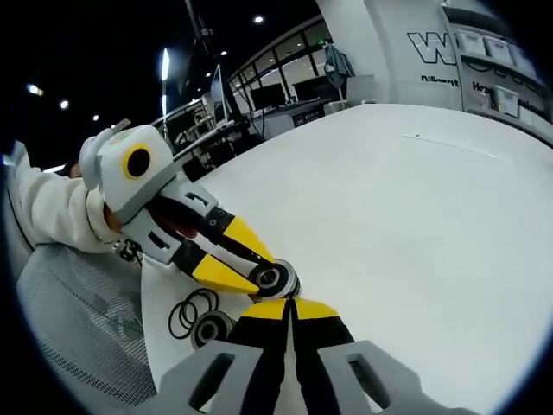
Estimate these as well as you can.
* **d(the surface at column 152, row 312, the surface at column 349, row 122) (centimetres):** 69.0
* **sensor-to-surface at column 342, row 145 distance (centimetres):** 36.9
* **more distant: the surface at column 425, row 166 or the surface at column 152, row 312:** surface at column 425, row 166
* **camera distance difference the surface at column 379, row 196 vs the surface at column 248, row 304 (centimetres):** 5.5
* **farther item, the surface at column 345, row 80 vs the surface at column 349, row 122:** surface at column 345, row 80
